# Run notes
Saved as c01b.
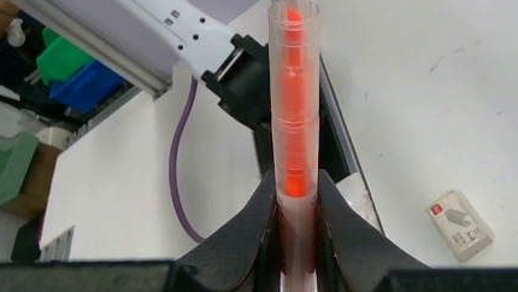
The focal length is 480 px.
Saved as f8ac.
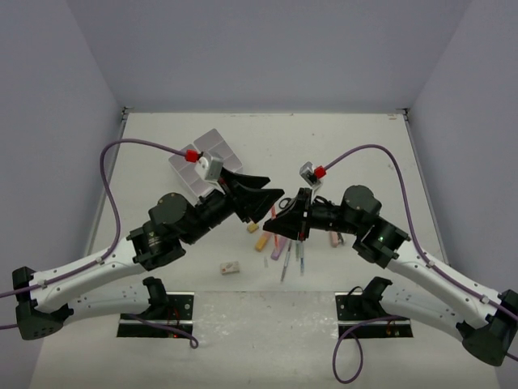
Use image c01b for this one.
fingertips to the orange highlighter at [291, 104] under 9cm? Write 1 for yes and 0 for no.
1
